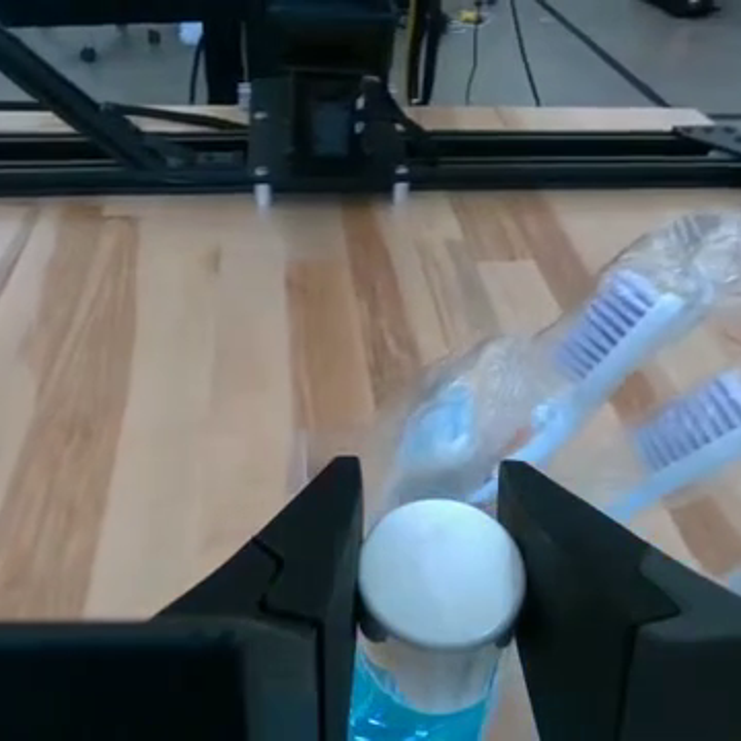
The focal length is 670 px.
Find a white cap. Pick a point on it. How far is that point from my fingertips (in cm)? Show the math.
Where the fingertips would meet: pixel (432, 486), depth ~ 10.9 cm
White cap: pixel (441, 575), depth ~ 8.6 cm
Forward = object depth - fingertip depth = 8.6 - 10.9 = -2.3 cm
Right of the fingertips ~ -0.1 cm
Down from the fingertips ~ 0.7 cm
Distance = sqrt(forward**2 + right**2 + down**2) = sqrt((-2.3)**2 + (-0.1)**2 + 0.7**2) = 2.4 cm
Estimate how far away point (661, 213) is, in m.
0.53
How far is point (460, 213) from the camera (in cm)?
50.8
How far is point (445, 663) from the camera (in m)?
0.08
